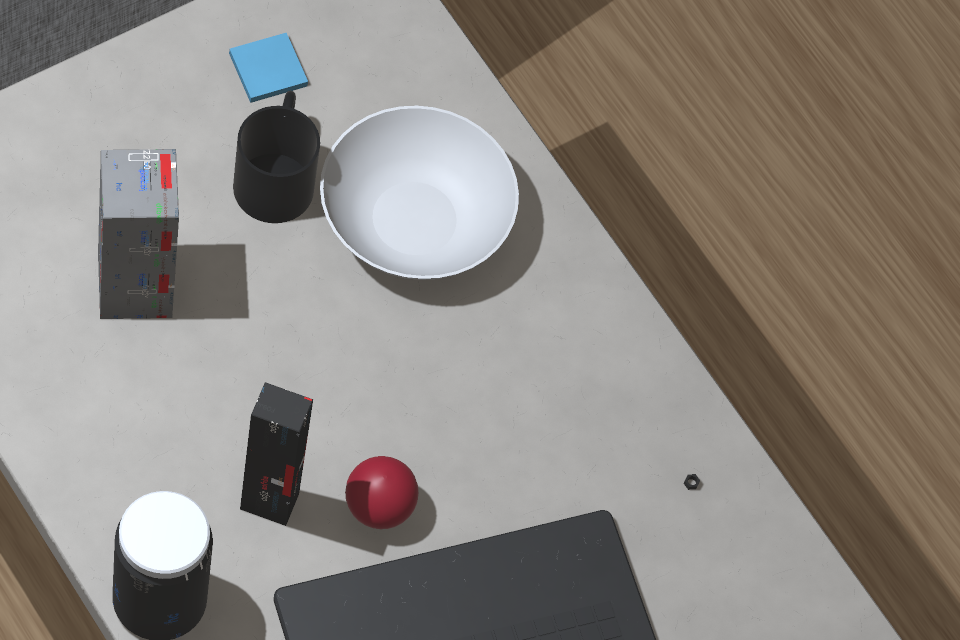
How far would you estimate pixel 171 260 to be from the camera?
3.162 meters

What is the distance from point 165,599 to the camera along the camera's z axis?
302.0 cm

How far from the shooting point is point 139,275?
3.182 meters

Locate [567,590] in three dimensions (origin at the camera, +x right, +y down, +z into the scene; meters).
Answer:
(0.080, 0.246, 3.162)

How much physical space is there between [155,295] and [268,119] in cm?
20.9

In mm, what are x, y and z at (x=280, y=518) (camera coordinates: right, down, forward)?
(-181, 181, 3163)

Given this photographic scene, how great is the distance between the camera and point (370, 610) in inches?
123.27

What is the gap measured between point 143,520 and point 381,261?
42.3cm

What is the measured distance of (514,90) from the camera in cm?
433.9

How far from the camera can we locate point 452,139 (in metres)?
3.347

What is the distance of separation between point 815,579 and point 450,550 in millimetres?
340

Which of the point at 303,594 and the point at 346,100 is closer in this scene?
the point at 303,594

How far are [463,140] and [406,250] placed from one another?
0.122m

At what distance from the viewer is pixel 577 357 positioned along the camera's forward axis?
3.289 m

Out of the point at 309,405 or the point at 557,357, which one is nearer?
the point at 309,405

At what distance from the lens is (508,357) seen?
10.764 feet

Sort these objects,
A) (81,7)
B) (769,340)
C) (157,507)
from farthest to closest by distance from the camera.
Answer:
(769,340), (81,7), (157,507)
